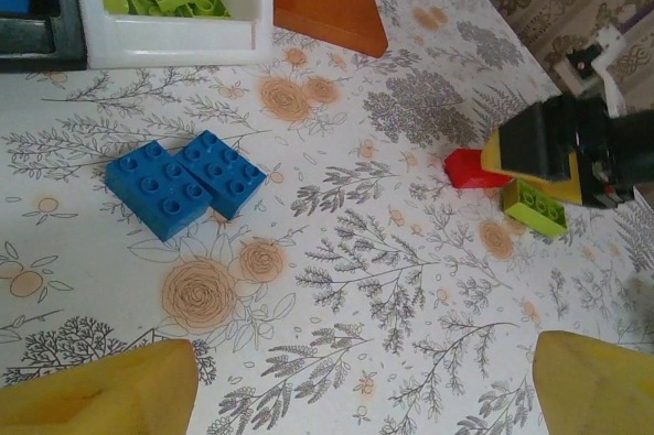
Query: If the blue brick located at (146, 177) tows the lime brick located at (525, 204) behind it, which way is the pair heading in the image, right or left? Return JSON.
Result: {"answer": "left"}
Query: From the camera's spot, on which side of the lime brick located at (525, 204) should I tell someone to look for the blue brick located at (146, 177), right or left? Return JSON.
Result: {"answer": "left"}
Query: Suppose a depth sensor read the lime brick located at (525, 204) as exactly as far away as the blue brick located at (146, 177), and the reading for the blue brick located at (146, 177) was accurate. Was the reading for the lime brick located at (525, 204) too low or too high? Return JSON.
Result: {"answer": "too low"}
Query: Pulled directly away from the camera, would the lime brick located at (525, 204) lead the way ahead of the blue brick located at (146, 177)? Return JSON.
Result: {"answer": "yes"}
